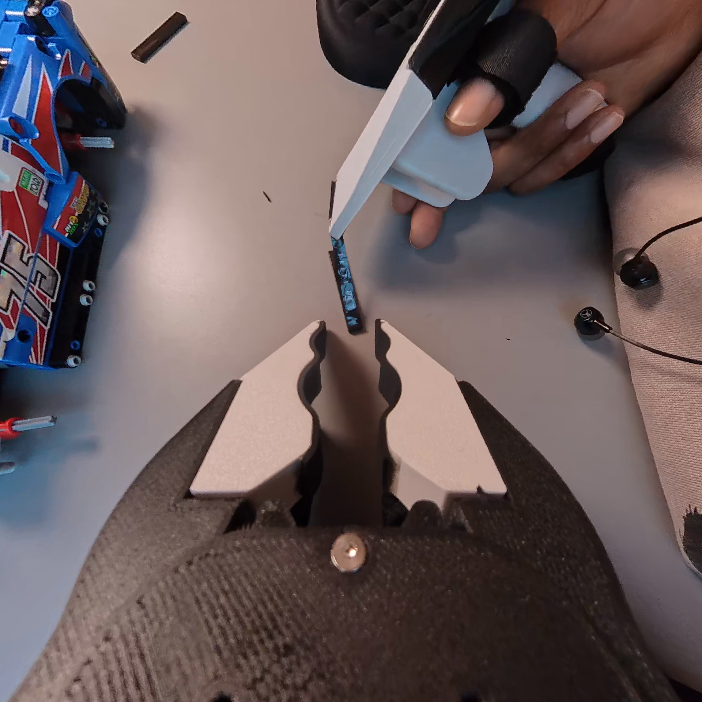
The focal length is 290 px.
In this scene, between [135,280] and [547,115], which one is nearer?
[547,115]

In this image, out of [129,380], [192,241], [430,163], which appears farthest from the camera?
[192,241]

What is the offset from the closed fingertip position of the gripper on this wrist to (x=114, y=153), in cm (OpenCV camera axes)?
(-14.5, -10.6, 2.8)

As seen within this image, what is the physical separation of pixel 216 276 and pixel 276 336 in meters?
0.049

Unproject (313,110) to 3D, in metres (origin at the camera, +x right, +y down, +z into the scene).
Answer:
(-0.025, -0.158, 0.193)

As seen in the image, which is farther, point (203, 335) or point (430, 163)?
point (203, 335)

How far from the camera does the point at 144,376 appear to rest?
0.148m

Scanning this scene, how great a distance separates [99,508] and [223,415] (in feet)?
0.353

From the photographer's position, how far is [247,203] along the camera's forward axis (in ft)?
0.574

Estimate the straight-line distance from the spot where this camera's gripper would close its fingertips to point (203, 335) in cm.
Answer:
7.8

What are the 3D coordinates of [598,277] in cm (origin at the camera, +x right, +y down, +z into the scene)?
(14.2, -4.2, 16.9)

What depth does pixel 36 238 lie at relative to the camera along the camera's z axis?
0.137 metres

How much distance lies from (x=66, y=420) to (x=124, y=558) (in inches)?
5.19

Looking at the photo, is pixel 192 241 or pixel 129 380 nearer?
pixel 129 380

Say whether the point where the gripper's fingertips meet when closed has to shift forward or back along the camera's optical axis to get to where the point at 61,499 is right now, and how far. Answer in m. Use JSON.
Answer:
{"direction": "back", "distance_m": 0.019}

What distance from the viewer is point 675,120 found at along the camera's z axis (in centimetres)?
14.0

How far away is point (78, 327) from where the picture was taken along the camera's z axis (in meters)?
0.148

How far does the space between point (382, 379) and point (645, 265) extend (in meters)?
0.137

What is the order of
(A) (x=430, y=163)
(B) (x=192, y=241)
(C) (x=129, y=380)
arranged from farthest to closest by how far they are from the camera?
(B) (x=192, y=241) > (C) (x=129, y=380) > (A) (x=430, y=163)

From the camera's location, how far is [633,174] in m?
0.160

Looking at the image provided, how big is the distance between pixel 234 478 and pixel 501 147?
0.192 m

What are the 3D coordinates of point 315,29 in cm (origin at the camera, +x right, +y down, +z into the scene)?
(-2.5, -23.0, 21.1)

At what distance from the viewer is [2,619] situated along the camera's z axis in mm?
121

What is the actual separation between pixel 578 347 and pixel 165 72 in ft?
1.017

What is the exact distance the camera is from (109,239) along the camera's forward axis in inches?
6.54

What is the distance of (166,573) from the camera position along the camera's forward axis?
0.047m

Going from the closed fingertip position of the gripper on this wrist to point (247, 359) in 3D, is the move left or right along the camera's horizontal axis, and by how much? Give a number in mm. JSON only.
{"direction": "left", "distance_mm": 53}
